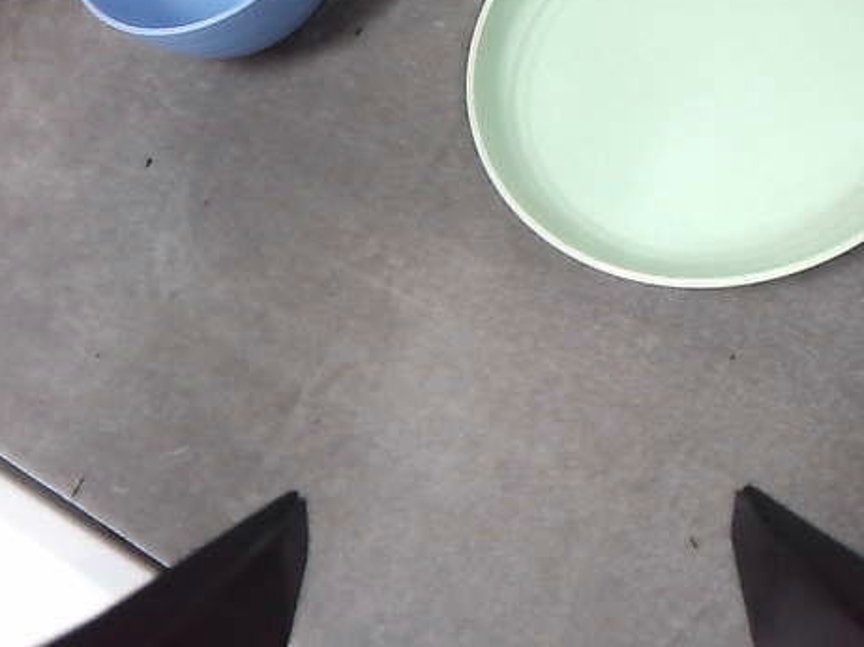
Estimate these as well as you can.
Question: If the gripper has to get away from the plate seen at <726, 62>, which way should it move vertically in the image, down or up?
1: down 2: up
Answer: 1

Question: would sliding the gripper to the right take it further from the plate seen at <726, 62>?
1: No 2: Yes
Answer: 1

